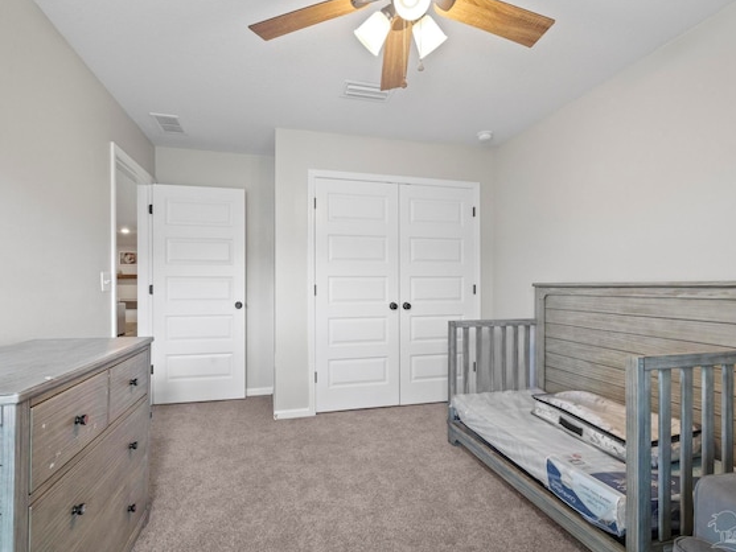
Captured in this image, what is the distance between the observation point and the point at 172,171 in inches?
137

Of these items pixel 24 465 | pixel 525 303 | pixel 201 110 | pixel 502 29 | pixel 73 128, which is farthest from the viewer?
pixel 525 303

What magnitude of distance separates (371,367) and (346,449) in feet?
2.98

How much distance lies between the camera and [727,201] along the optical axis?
1754mm

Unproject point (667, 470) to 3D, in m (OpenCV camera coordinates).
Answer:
(1.02, 0.66, 1.27)

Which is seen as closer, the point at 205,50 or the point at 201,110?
the point at 205,50

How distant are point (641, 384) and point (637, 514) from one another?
436 millimetres

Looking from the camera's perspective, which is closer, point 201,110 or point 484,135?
point 201,110

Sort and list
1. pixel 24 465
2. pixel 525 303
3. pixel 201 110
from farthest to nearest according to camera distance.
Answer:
pixel 525 303 → pixel 201 110 → pixel 24 465

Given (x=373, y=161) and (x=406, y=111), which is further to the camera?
(x=373, y=161)

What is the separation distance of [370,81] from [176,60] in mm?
1157

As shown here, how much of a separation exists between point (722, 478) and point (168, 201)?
3831 millimetres

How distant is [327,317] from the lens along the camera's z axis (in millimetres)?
3164

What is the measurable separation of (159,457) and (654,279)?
318 cm

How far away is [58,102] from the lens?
70.7 inches

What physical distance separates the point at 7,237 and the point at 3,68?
2.20ft

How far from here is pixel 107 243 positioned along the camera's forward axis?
2.36 meters

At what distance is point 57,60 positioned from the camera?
1783mm

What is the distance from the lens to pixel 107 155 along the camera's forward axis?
7.76 feet

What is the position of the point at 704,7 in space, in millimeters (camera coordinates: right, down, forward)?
(1580, -1263, 1740)

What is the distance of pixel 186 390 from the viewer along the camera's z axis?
339cm

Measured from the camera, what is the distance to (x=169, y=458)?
7.53 feet

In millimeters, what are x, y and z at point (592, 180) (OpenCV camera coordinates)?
(1519, -649, 2498)
